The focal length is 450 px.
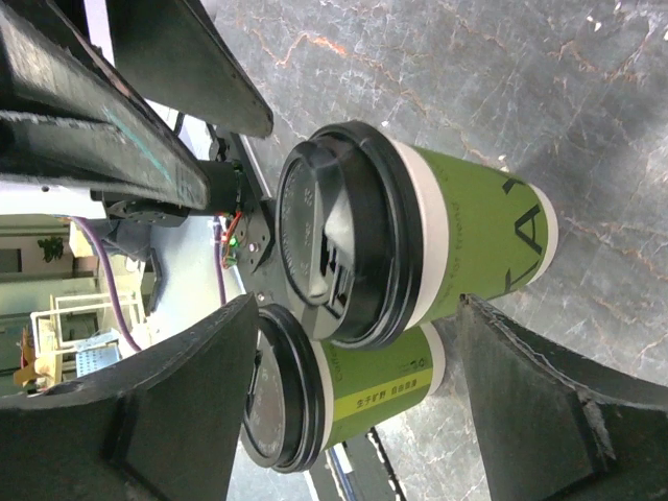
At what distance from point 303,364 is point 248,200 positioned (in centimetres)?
31.4

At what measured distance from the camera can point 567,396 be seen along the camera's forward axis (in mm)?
67

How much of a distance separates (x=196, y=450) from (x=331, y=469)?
0.34 m

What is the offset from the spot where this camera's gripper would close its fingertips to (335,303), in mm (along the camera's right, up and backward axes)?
(-7, -1, -11)

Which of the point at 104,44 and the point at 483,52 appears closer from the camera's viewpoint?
the point at 104,44

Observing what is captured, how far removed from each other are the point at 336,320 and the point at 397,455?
215 mm

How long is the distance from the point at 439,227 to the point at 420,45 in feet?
0.62

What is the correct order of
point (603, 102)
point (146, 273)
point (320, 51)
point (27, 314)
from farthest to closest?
point (27, 314) → point (146, 273) → point (320, 51) → point (603, 102)

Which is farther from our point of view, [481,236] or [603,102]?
[603,102]

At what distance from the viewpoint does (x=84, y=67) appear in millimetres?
138

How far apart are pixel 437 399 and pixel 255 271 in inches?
10.69

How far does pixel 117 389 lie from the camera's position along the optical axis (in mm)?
74

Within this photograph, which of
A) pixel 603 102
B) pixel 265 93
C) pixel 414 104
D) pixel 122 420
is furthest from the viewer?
pixel 265 93

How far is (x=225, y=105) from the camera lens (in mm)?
205

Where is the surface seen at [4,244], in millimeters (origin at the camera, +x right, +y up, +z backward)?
(-3687, 65, -5256)

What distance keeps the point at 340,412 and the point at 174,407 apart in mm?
158

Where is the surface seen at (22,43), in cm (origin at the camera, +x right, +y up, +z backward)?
(-9.1, 6.1, -13.7)

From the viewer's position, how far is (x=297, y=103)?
1.400ft

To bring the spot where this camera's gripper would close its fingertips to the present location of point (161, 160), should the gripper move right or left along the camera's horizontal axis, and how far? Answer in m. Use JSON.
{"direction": "left", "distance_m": 0.065}

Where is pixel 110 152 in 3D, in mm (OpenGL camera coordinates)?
(-76, 33, -157)

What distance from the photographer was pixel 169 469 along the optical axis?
0.08 m

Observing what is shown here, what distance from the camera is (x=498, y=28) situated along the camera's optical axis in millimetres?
243

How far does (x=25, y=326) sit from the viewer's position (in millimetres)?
5001

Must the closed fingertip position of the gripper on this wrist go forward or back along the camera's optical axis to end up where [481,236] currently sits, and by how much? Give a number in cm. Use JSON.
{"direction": "forward", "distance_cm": 2.3}

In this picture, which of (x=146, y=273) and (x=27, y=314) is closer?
(x=146, y=273)

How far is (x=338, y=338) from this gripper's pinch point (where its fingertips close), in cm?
2.8

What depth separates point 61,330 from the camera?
4.23m
